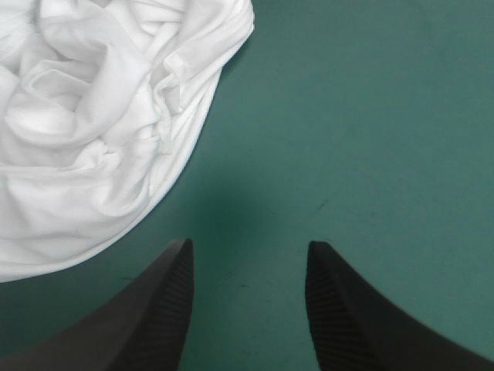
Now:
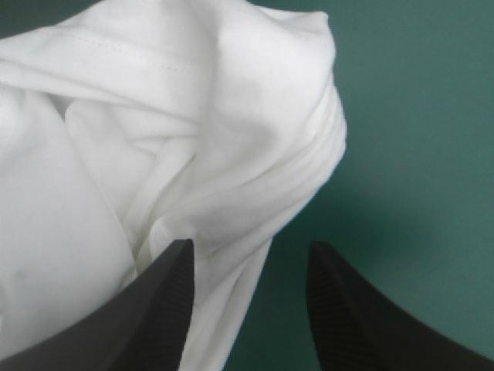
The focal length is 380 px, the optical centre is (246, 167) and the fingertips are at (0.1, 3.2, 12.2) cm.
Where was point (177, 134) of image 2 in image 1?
[168, 19]
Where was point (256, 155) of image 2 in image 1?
[213, 19]
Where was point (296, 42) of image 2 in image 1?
out of view
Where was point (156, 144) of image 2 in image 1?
[155, 27]
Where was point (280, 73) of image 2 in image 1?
out of view
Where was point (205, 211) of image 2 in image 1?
[188, 50]
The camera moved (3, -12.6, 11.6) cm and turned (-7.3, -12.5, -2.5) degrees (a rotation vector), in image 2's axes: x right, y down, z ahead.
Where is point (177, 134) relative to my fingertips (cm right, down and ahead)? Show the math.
In image 1: (168, 19)
Lens distortion: small
With the camera's turn undone = (168, 19) rotated by (7.3, 12.5, 2.5) degrees = (258, -38)
Shift in y = -38 - 134 = -172 px
Pixels from centre = -38 - 167 = -205 px
Depth = (focal length * move down - pixels from centre * move ahead) / shift = (380 * (-12.6) - (-205) * 11.6) / (-172) = (-4788 - (-2378)) / (-172) = -2410 / (-172) = 14.0 cm
Right of the camera = (x - centre x) * depth / focal length = (177 - 246) * 14.0 / 380 = -2.5 cm
Down from the camera = (y - centre y) * depth / focal length = (134 - 167) * 14.0 / 380 = -1.2 cm
Offset = (right, down, depth) - fingertips = (-2.5, -1.2, 14.0) - (0.1, 3.2, 12.2) = (-2.6, -4.4, 1.8) cm
Between the fingers? no
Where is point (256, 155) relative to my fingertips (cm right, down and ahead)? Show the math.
In image 1: (213, 19)
Lens distortion: small
With the camera's turn undone = (213, 19) rotated by (7.3, 12.5, 2.5) degrees = (305, -41)
Shift in y = -41 - 155 = -196 px
Pixels from centre = -41 - 167 = -208 px
Depth = (focal length * move down - pixels from centre * move ahead) / shift = (380 * (-12.6) - (-208) * 11.6) / (-196) = (-4788 - (-2412.8)) / (-196) = -2375.2 / (-196) = 12.1 cm
Right of the camera = (x - centre x) * depth / focal length = (256 - 246) * 12.1 / 380 = 0.3 cm
Down from the camera = (y - centre y) * depth / focal length = (155 - 167) * 12.1 / 380 = -0.4 cm
Offset = (right, down, depth) - fingertips = (0.3, -0.4, 12.1) - (0.1, 3.2, 12.2) = (0.2, -3.6, -0.1) cm
Between the fingers? no
